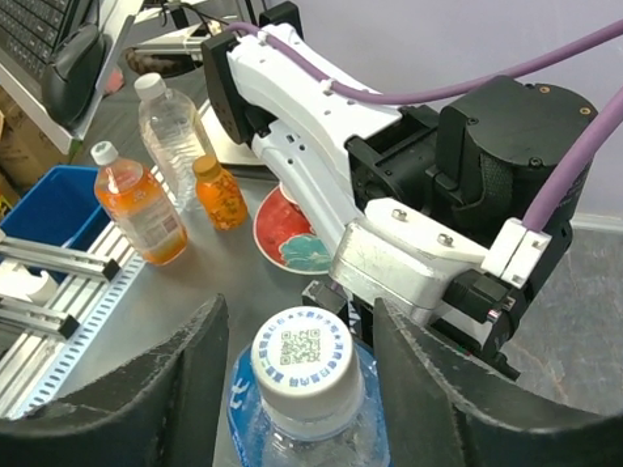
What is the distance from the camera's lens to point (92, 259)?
2.639 feet

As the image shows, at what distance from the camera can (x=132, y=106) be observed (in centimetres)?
284.5

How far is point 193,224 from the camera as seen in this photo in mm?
842

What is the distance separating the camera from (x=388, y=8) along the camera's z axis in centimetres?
63.2

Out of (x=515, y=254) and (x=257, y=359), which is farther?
(x=515, y=254)

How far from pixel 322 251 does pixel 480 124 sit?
50.7 centimetres

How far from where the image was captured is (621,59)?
0.576 meters

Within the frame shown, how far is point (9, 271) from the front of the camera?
33.95 inches

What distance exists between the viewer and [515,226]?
0.542ft

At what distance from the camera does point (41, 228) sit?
1.652 metres

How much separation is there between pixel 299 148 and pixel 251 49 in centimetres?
11.0

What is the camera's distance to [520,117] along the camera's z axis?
0.745 feet

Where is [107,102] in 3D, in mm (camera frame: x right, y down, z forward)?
(-1177, -756, 2947)

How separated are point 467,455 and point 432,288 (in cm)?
10.8

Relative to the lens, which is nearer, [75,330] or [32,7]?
[32,7]

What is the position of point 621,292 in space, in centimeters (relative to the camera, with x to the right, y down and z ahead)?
(37.1, 7.1, 61.0)

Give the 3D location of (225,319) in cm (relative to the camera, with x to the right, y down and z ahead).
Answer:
(-2.4, 2.4, 14.1)

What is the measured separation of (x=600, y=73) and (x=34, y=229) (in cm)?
161.1

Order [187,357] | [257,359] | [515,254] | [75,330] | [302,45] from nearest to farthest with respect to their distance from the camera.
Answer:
[187,357]
[257,359]
[515,254]
[302,45]
[75,330]

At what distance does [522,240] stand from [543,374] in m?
0.467

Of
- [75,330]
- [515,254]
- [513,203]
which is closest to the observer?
[515,254]
